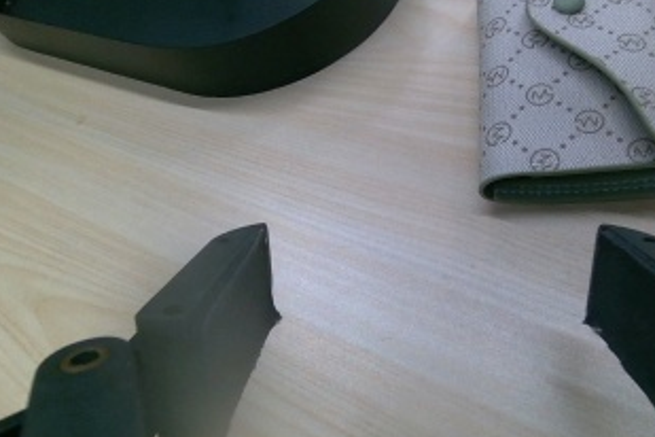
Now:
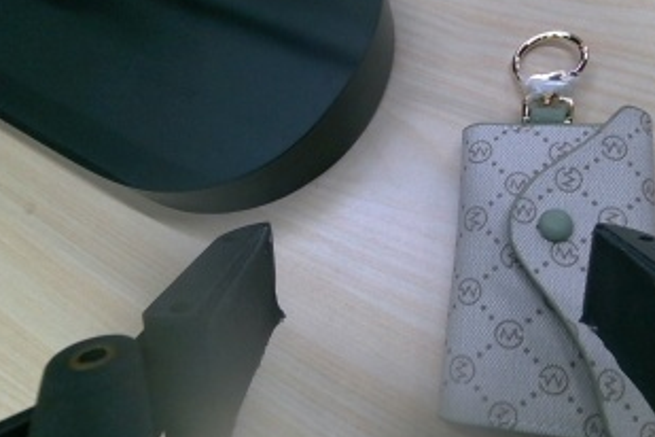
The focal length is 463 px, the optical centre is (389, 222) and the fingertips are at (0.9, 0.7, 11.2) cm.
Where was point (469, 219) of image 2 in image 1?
[490, 29]
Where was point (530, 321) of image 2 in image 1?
[558, 81]
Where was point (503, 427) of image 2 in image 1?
[547, 170]
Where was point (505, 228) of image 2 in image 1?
[523, 19]
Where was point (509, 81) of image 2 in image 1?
out of view
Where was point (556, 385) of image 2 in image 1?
[592, 124]
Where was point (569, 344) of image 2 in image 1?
[598, 93]
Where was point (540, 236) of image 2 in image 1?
[556, 12]
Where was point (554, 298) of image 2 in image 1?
[578, 47]
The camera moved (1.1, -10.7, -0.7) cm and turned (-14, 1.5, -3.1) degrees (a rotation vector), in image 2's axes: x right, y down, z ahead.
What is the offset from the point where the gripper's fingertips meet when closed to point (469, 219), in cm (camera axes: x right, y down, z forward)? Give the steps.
Same point in image 1: (490, 29)
Lens distortion: small
Corrected for the turn = (490, 29) rotated by (14, -1.5, 3.1) degrees = (506, -114)
Parallax in y = -114 − 219 = -333 px
Pixels from centre = -114 − 222 = -336 px
Depth = (focal length × move down − pixels from centre × move ahead) / parallax = (463 × (-10.7) − (-336) × (-0.7)) / (-333) = (-4954.1 − 235.2) / (-333) = -5189.3 / (-333) = 15.6 cm
Right of the camera = (x − centre x) × depth / focal length = (469 − 389) × 15.6 / 463 = 2.7 cm
Down from the camera = (y − centre y) × depth / focal length = (219 − 222) × 15.6 / 463 = -0.1 cm
From the fingertips = (right, down, depth) − fingertips = (2.7, -0.1, 15.6) − (0.9, 0.7, 11.2) = (1.8, -0.8, 4.4) cm
Between the fingers? no
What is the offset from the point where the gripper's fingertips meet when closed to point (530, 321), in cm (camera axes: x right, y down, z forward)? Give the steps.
Same point in image 1: (558, 81)
Lens distortion: small
Corrected for the turn = (558, 81) rotated by (14, -1.5, 3.1) degrees = (574, -43)
Parallax in y = -43 − 321 = -364 px
Pixels from centre = -43 − 222 = -265 px
Depth = (focal length × move down − pixels from centre × move ahead) / parallax = (463 × (-10.7) − (-265) × (-0.7)) / (-364) = (-4954.1 − 185.5) / (-364) = -5139.6 / (-364) = 14.1 cm
Right of the camera = (x − centre x) × depth / focal length = (530 − 389) × 14.1 / 463 = 4.3 cm
Down from the camera = (y − centre y) × depth / focal length = (321 − 222) × 14.1 / 463 = 3.0 cm
From the fingertips = (right, down, depth) − fingertips = (4.3, 3.0, 14.1) − (0.9, 0.7, 11.2) = (3.4, 2.3, 2.9) cm
Between the fingers? no
